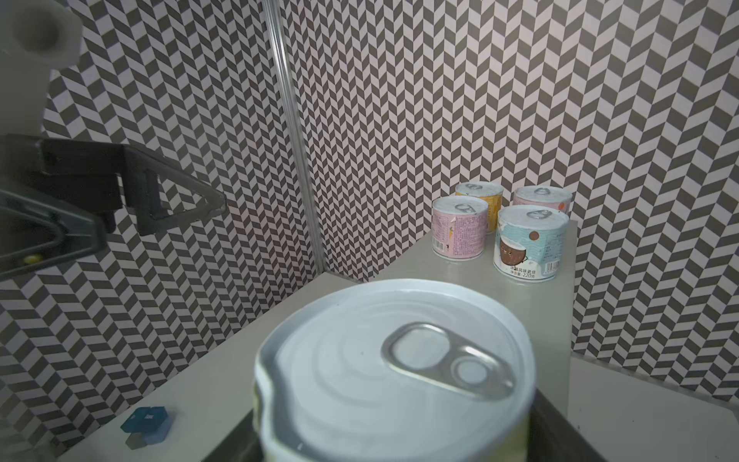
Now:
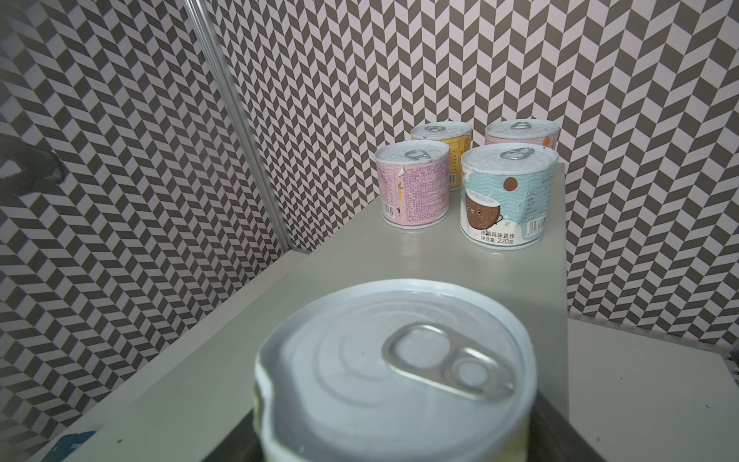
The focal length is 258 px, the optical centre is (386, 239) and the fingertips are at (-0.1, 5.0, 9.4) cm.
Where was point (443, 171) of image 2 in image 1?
[483, 221]
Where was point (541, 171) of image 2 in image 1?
[556, 229]
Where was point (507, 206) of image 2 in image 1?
[531, 250]
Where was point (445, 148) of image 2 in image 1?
[485, 205]
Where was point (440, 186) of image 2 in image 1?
[480, 231]
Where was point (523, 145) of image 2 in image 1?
[543, 208]
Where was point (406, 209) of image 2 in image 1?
[454, 246]
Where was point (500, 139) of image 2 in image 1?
[526, 201]
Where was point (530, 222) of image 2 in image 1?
[547, 263]
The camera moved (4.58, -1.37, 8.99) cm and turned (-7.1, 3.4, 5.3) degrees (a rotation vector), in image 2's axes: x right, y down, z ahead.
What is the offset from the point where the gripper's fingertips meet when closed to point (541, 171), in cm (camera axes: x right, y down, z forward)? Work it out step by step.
Same point in image 1: (556, 229)
Lens distortion: small, but non-square pixels can throw off triangulation
Depth ≈ 18.6 cm
Right of the camera ≈ 11.1 cm
Down from the camera ≈ -4.6 cm
From the fingertips = (right, down, depth) − fingertips = (11.1, -4.6, 18.6) − (-0.1, 5.0, 9.4) = (11.2, -9.6, 9.2) cm
Would the fingertips close on that exact spot? no
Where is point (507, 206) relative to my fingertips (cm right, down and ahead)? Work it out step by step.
Same point in image 1: (531, 250)
Lens distortion: small
Corrected for the turn = (531, 250) rotated by (7.1, -3.4, -5.3) degrees = (511, 206)
Shift in x = 511 − 507 = 4 px, too small to triangulate
Depth ≈ 19.2 cm
Right of the camera = (x − centre x) × depth / focal length = (507 − 386) × 19.2 / 258 = 9.0 cm
Down from the camera = (y − centre y) × depth / focal length = (206 − 239) × 19.2 / 258 = -2.5 cm
From the fingertips = (right, down, depth) − fingertips = (9.0, -2.5, 19.2) − (-0.1, 5.0, 9.4) = (9.1, -7.5, 9.8) cm
Would the fingertips close on that exact spot? no
